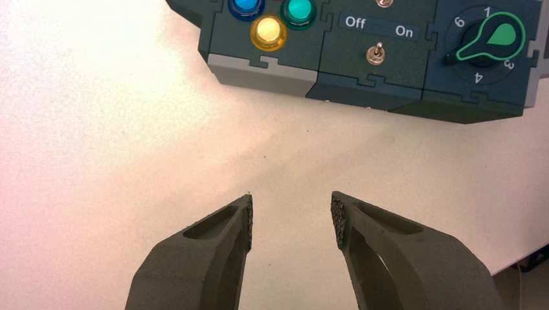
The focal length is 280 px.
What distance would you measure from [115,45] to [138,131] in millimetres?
106

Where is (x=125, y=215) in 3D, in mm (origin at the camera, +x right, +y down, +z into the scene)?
(-180, 72, 339)

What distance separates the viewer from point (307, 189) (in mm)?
347

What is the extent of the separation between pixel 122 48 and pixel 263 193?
24.4 centimetres

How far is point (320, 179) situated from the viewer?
1.139 ft

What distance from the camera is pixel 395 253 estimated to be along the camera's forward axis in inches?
3.18

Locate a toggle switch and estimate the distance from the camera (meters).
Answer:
[375,54], 0.256 meters

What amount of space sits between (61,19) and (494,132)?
0.551 metres

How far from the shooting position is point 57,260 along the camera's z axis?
337mm

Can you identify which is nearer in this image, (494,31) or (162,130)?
(494,31)

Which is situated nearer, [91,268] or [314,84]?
[314,84]

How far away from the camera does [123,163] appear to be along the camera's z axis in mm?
337

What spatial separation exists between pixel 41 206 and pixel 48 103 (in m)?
0.124

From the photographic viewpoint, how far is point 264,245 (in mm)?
347

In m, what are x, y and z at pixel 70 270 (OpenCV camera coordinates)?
(-0.248, 0.139, 0.338)

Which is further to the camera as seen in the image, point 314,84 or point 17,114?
point 17,114

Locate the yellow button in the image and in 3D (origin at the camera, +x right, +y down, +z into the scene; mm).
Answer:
[269,32], at (-4, -109, 245)

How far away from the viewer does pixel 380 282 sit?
10.6 cm

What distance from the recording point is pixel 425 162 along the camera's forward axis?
0.352m
